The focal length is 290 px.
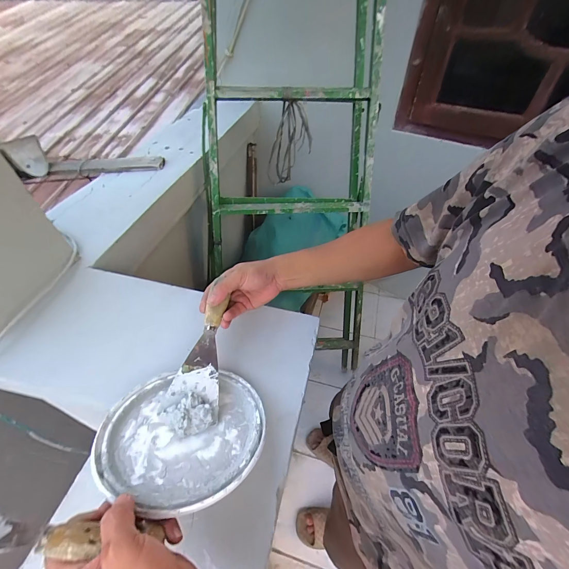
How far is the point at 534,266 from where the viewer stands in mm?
180

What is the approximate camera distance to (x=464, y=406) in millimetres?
196

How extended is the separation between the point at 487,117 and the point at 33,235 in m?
1.399

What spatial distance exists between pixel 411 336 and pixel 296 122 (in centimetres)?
75.7

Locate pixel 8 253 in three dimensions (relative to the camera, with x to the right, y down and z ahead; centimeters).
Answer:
(-46.6, -5.2, 48.9)

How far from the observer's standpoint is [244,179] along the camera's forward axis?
1377 mm

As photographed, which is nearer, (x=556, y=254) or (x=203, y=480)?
(x=556, y=254)

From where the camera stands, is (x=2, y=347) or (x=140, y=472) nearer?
(x=140, y=472)

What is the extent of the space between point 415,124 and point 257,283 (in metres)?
1.084

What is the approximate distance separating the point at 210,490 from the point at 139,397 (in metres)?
0.152

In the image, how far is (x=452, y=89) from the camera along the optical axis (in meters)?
1.060

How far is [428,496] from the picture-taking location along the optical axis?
217 mm

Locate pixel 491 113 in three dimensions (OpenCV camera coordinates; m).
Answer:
(0.752, -0.622, 1.051)

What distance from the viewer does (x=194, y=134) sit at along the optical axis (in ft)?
3.419

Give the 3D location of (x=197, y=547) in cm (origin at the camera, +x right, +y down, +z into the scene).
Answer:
(-8.6, 26.2, 28.8)

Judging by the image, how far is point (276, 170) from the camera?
1.023 m

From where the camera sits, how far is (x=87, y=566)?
0.209 m

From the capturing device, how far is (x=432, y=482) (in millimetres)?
211

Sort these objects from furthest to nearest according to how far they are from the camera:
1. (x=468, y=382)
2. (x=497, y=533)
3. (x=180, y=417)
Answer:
(x=180, y=417), (x=468, y=382), (x=497, y=533)

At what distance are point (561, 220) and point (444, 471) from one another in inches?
7.13

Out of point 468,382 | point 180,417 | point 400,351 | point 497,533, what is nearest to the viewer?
point 497,533

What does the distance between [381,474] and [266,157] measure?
1361 mm

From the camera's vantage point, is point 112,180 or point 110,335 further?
point 112,180
